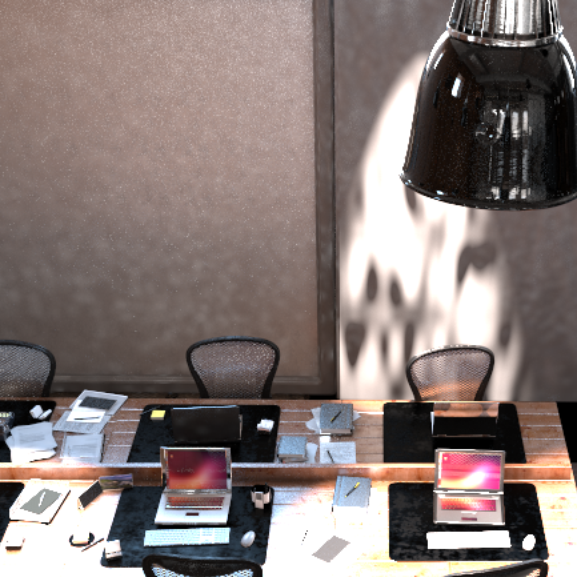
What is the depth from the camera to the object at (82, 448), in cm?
693.3
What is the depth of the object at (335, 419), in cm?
731.0
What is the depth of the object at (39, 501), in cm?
646.8
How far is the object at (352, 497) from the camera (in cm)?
658.5
